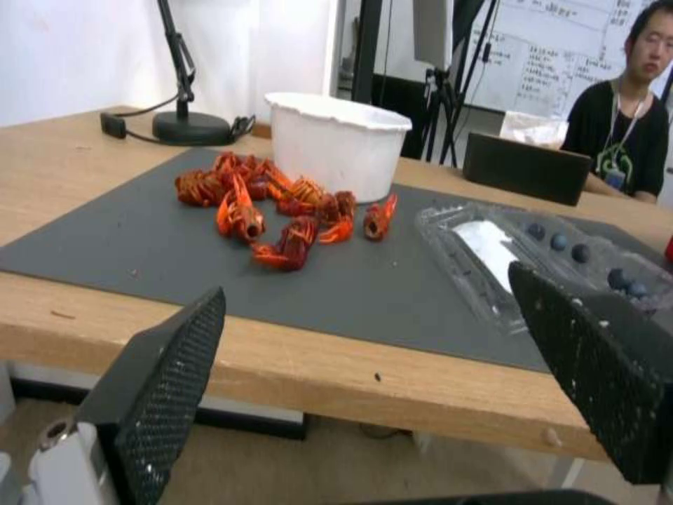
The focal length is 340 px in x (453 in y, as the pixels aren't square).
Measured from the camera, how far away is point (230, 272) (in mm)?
303

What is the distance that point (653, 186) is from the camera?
1739 millimetres

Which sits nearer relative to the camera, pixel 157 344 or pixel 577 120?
pixel 157 344

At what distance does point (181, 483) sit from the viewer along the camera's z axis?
3.261ft

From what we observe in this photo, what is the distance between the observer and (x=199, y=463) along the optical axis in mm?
1047

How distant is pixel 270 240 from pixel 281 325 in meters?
0.123

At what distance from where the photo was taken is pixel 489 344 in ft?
0.889

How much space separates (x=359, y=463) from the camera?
113.0cm

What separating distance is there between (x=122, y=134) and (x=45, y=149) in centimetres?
12.0

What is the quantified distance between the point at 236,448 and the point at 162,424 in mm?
1139

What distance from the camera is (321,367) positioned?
0.749 ft

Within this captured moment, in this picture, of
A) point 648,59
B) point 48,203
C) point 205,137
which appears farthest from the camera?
point 648,59

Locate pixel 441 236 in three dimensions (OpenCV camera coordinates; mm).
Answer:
(123, -18, 397)

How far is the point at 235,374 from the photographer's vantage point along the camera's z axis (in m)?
0.221

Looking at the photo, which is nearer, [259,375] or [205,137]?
[259,375]

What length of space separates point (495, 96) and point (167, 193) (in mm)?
2577

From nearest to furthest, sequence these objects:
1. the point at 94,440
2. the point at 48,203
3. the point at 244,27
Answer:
1. the point at 94,440
2. the point at 48,203
3. the point at 244,27

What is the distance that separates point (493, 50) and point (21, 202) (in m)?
2.651

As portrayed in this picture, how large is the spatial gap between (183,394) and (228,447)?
113.8 cm

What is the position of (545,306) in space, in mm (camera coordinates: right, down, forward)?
(62, 11, 101)

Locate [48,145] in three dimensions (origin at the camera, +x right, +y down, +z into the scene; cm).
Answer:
(-43.2, -12.7, 51.4)

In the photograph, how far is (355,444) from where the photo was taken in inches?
46.63

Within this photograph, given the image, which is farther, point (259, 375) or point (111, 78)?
point (111, 78)
